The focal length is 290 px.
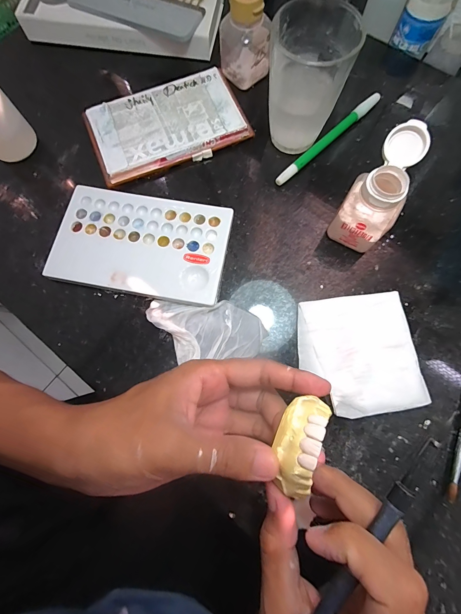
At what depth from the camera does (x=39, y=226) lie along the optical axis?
0.894 feet

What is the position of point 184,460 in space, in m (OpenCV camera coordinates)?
(-0.023, 0.076, 0.144)

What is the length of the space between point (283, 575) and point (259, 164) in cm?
31.1

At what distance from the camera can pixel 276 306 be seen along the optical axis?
25.3 centimetres

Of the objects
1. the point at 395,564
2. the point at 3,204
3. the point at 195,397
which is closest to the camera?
the point at 395,564

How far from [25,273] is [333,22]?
33.1 cm

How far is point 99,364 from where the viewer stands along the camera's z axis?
24.1 centimetres

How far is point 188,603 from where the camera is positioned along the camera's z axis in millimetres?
322

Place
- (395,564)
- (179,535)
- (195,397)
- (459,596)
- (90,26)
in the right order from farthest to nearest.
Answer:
1. (179,535)
2. (90,26)
3. (459,596)
4. (195,397)
5. (395,564)

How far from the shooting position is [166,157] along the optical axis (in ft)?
0.916

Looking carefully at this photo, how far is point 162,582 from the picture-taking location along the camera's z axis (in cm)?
34.6

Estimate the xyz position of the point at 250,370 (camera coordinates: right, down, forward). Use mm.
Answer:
(13, 41, 186)

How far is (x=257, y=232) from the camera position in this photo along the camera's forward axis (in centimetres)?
26.9

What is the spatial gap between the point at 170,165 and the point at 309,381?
0.239m

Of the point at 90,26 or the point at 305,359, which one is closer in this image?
the point at 305,359

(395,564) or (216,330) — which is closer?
(395,564)

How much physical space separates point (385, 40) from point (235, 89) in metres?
0.188

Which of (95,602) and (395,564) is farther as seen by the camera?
(95,602)

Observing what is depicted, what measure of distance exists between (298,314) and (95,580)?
346 mm

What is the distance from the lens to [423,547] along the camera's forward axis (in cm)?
20.7

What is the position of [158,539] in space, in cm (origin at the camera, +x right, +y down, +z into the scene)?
(-8.8, 28.1, 35.0)

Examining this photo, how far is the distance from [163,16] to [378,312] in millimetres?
370

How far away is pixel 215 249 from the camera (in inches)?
10.02
